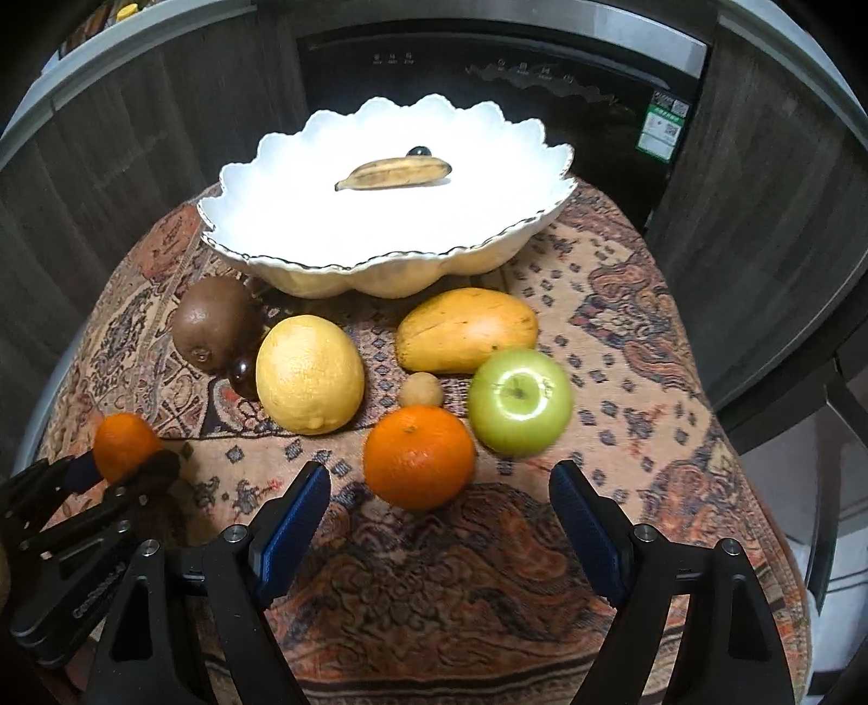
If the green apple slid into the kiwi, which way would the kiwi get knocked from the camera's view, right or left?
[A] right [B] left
B
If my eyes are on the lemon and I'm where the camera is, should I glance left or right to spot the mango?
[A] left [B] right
B
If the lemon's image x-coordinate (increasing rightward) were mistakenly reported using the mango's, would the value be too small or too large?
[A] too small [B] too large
B
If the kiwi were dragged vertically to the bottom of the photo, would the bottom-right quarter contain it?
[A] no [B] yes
A
